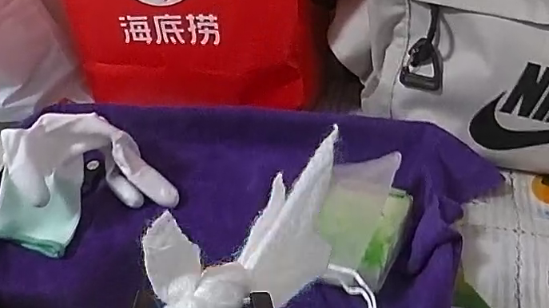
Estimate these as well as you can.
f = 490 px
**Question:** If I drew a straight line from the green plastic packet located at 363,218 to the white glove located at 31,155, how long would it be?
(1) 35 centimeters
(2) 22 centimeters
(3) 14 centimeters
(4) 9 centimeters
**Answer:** 2

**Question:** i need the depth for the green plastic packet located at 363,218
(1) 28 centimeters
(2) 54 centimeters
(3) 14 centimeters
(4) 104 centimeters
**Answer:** 1

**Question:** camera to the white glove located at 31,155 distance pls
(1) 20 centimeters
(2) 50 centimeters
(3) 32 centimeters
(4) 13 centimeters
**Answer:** 3

